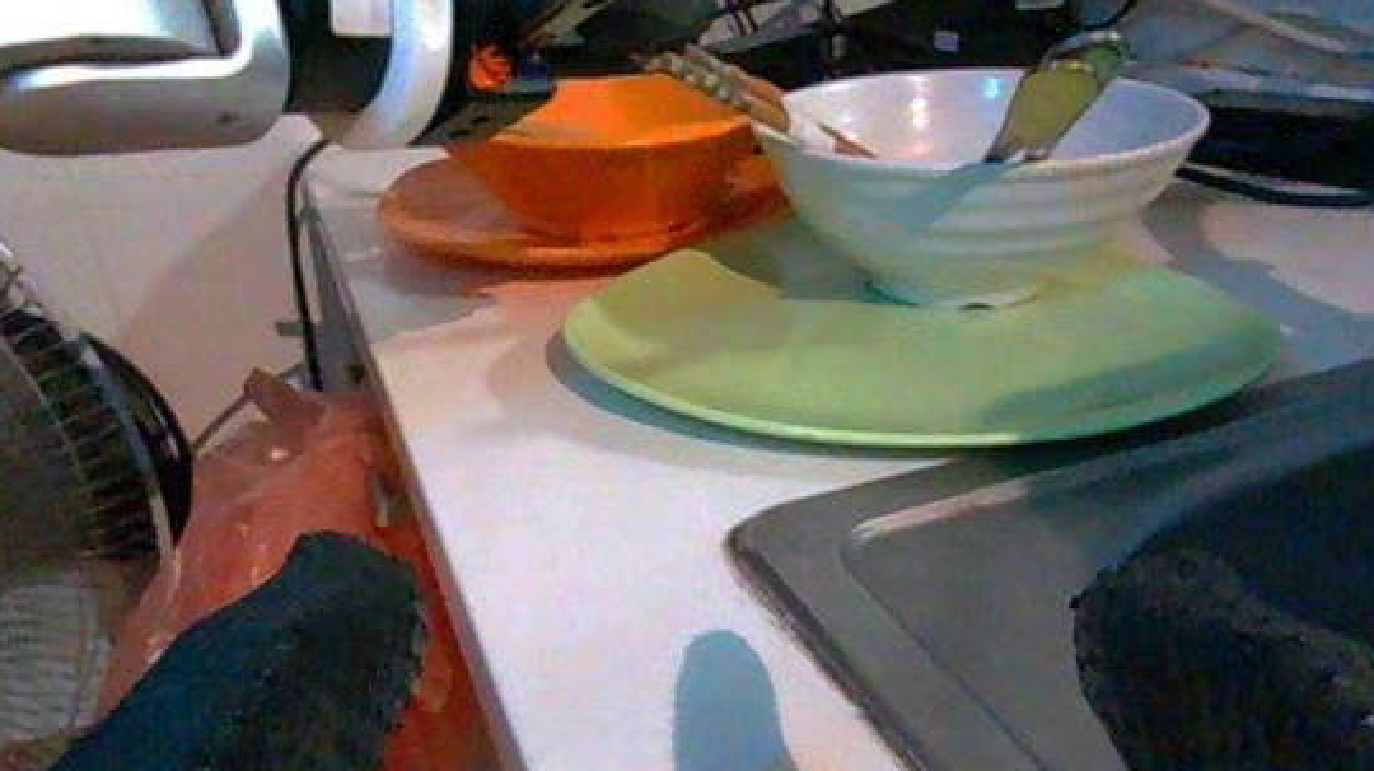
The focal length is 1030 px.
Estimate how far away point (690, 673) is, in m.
0.21
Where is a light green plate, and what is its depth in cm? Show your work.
Pixel: (754, 329)
Edges: (575, 305), (1245, 383)
Apparent size = √((1245 − 575)² + (383 − 305)²) = 675 px
True size ≈ 21.9 cm
Distance from the camera = focal length × true size / apparent size = 1030 × 21.9 / 675 = 33.4 cm
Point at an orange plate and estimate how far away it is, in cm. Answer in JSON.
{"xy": [438, 207], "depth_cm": 50.6}
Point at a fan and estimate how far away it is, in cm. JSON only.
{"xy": [31, 454], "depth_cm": 48.6}
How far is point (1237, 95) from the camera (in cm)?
57.1
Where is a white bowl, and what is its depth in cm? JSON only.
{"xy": [1008, 227], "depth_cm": 32.1}
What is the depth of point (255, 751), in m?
0.07
